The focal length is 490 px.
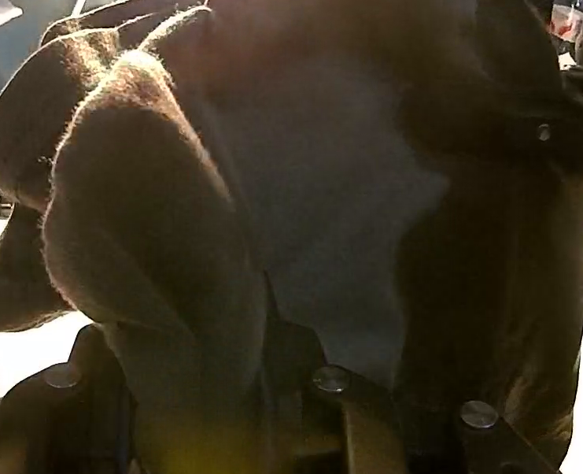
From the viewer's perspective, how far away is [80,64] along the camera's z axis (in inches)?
3.58

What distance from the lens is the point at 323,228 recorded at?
0.12m

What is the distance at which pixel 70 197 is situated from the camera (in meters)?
0.07

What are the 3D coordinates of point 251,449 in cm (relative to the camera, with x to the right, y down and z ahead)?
(-0.5, 3.6, 7.5)

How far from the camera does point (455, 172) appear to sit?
131 millimetres

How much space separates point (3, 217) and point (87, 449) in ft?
1.01

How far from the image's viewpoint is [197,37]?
3.94 inches

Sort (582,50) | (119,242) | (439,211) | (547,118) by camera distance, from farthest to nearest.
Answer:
(582,50) > (439,211) > (547,118) > (119,242)

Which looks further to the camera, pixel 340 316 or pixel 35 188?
pixel 340 316

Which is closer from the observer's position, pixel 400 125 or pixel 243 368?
pixel 243 368

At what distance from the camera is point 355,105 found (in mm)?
119

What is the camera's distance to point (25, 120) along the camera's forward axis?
3.53 inches

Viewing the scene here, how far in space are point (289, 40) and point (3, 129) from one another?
7.0 centimetres

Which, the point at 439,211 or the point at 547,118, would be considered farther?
the point at 439,211

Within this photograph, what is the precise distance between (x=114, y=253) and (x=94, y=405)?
28mm

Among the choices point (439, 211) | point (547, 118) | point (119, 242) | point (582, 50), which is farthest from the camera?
point (582, 50)

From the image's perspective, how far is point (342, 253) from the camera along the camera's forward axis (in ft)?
0.40

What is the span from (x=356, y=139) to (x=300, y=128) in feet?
0.05

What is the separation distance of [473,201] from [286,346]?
73mm

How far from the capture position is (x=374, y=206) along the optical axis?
12.6 centimetres

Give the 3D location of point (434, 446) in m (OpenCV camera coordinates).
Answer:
(0.025, 0.036, 0.074)

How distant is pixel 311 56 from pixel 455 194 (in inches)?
2.25

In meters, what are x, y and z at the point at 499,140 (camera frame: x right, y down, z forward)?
(0.058, -0.024, 0.122)
